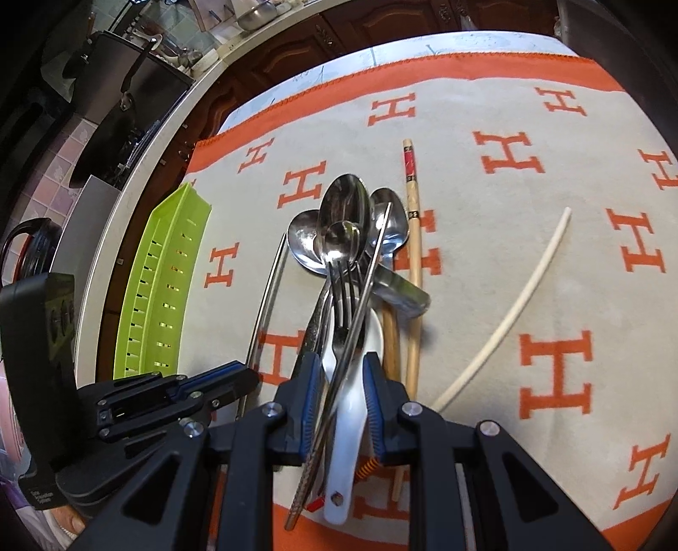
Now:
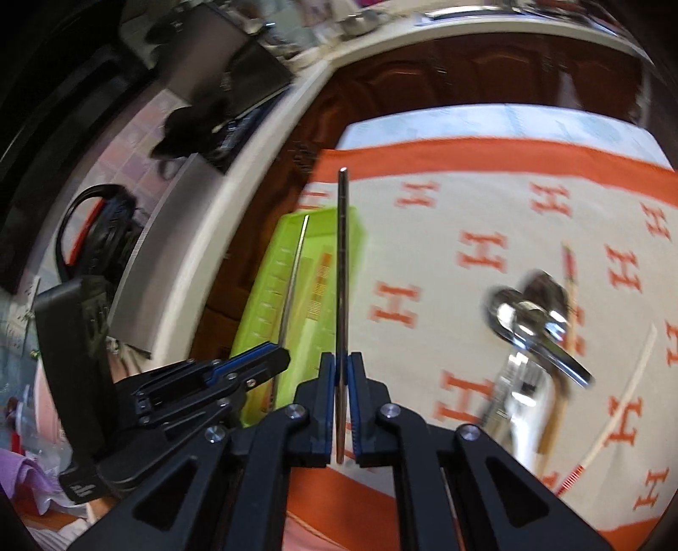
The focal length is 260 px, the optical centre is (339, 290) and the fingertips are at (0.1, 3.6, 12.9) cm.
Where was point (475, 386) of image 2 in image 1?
[286, 340]
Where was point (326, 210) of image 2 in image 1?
[173, 194]
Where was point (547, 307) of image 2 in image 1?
[358, 219]
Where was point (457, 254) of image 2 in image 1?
[276, 197]
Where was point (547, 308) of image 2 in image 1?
[358, 219]
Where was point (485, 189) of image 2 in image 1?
[320, 125]
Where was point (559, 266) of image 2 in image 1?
[393, 168]
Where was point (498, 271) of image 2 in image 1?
[312, 198]
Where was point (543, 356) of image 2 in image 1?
[363, 283]
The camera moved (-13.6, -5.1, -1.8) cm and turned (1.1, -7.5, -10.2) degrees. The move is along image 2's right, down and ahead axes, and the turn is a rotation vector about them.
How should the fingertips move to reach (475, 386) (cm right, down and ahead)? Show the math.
In image 1: (286, 340)
Lens distortion: too large to triangulate
Estimated depth ≈ 19.2 cm
Right of the camera ≈ 11.7 cm
Down from the camera ≈ 8.3 cm
From the fingertips = (right, down, depth) - fingertips = (11.7, 8.3, 19.2) - (0.1, 3.6, 12.9) = (11.6, 4.7, 6.3) cm
Between the fingers? no
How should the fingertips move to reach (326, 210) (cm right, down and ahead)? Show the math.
In image 1: (173, 194)
Lens distortion: too large to triangulate
Estimated depth ≈ 31.4 cm
Right of the camera ≈ -1.6 cm
Down from the camera ≈ -10.1 cm
From the fingertips = (right, down, depth) - fingertips = (-1.6, -10.1, 31.4) - (0.1, 3.6, 12.9) = (-1.7, -13.7, 18.5) cm
Between the fingers? no
